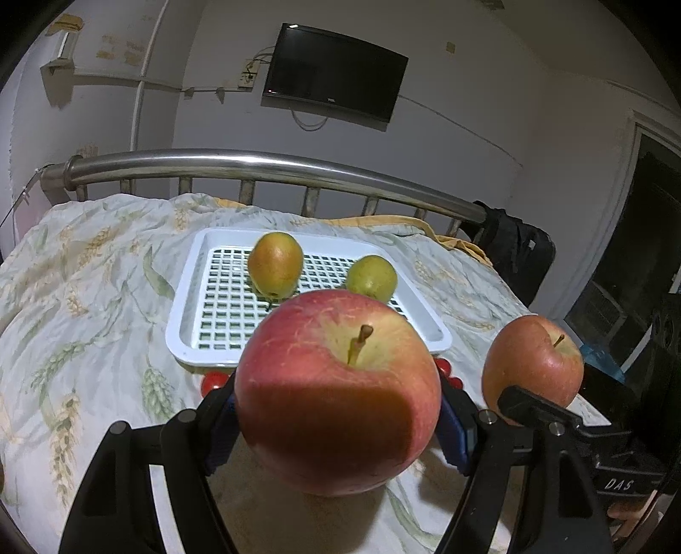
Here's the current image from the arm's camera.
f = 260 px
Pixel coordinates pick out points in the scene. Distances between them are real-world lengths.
The distance of the spot at pixel [232, 362] from the spot at pixel [537, 346] is about 21.8 centimetres.
The distance of the spot at pixel [433, 146] from the spot at pixel [489, 394] is about 185.0 centimetres.
The distance of the spot at pixel [413, 191] from the spot at pixel [324, 238] is about 29.3 centimetres.
From where the picture was taken, the spot at pixel [413, 191] is about 57.7 centimetres away.
In camera coordinates, the spot at pixel [489, 394] has a depth of 13.1 centimetres.
Between the spot at pixel [232, 362] and the spot at pixel [537, 346], the greater distance from the camera belongs to the spot at pixel [232, 362].
The estimated depth of the spot at pixel [433, 146] from the camera is 152.1 centimetres.
